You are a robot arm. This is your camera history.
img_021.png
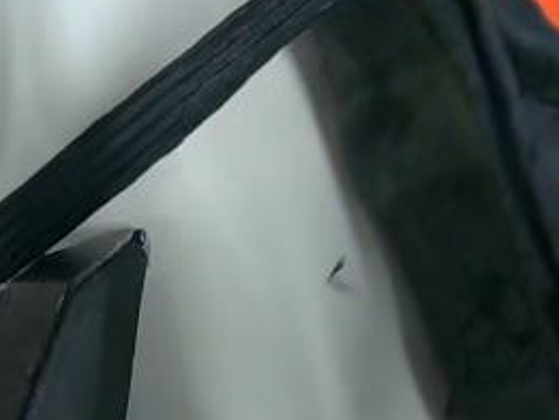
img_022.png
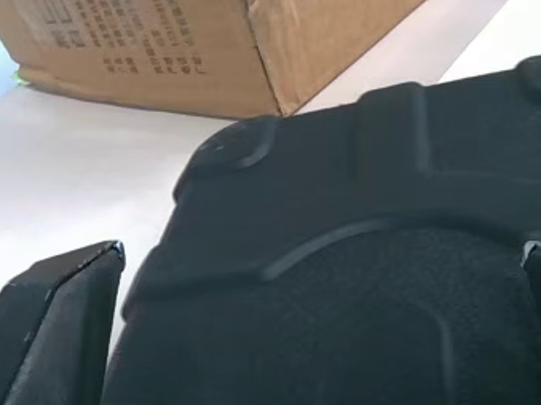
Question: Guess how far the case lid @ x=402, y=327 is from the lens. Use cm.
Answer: around 10.5cm

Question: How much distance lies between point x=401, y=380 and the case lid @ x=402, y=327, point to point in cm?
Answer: around 1.1cm

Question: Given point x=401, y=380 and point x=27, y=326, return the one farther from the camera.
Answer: point x=401, y=380

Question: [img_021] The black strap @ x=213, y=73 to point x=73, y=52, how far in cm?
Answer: around 2.9cm

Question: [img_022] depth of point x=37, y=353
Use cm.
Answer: around 6.7cm

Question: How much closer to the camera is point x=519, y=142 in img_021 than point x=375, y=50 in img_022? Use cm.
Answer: 24.5cm

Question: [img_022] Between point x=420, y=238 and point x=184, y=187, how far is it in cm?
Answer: around 7.8cm

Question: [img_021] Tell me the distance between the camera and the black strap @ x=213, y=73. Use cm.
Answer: around 9.2cm

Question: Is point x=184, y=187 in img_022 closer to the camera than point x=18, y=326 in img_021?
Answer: no

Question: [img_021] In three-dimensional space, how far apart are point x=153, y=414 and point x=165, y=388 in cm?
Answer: around 0.4cm

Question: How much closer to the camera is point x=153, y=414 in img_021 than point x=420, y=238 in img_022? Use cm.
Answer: 2.0cm

